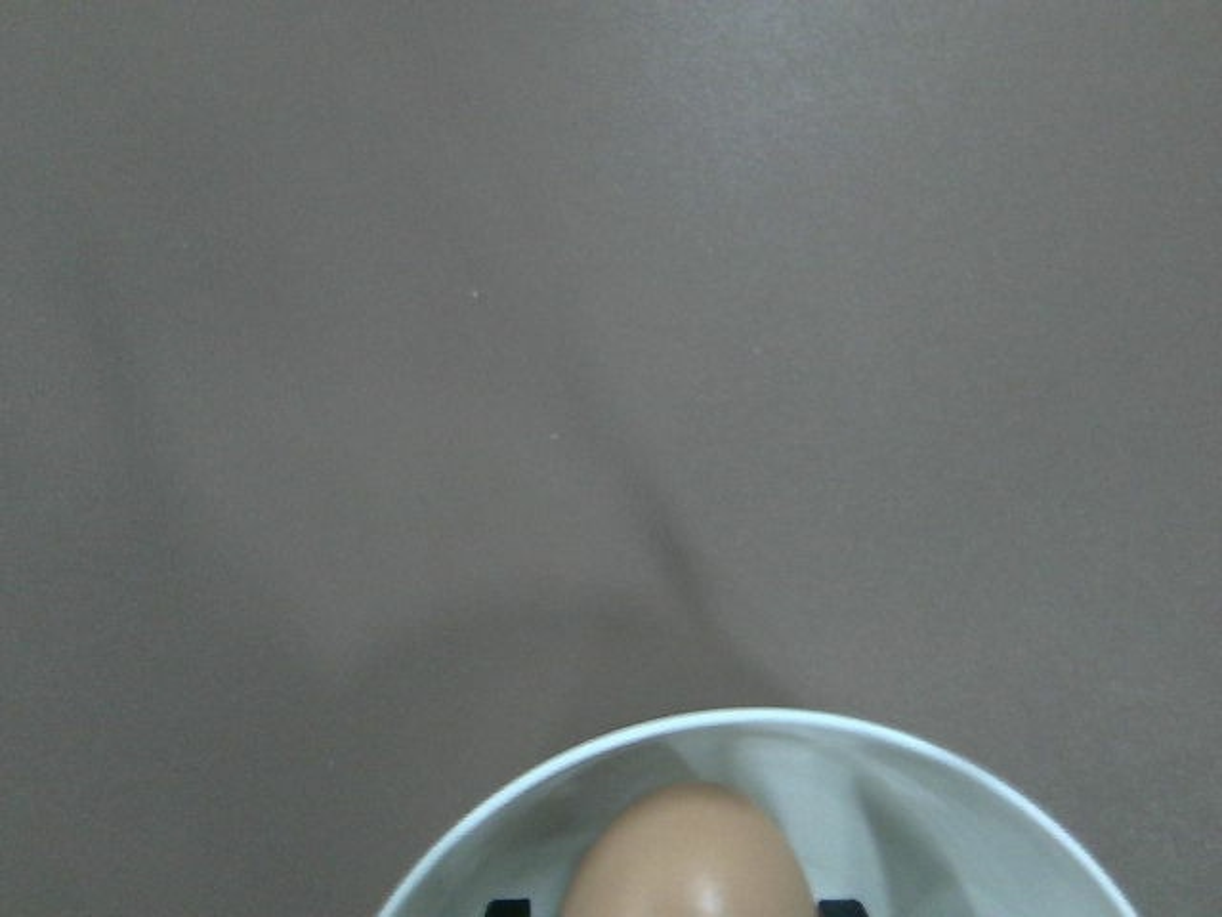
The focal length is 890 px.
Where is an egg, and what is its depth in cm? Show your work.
Pixel: (694, 849)
Endpoints: (590, 850), (791, 850)
Size in pixels = 791 − 590 = 201 px
Actual size ≈ 3.5 cm
Distance = focal length × actual size / size in pixels = 890 × 3.5 / 201 = 15.5 cm
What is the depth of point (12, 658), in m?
0.17
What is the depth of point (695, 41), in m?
0.18
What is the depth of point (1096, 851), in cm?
16.4
